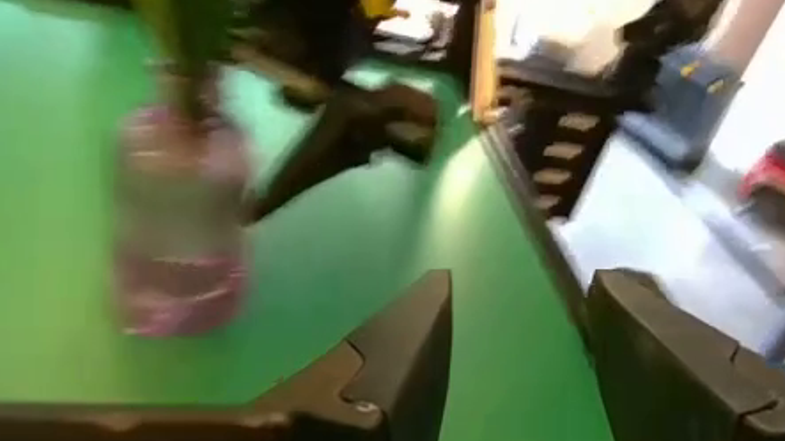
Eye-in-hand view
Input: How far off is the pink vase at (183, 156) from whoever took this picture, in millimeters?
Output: Somewhere near 221 millimeters.
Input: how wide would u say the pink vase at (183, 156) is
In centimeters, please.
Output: 4.9 centimeters wide.
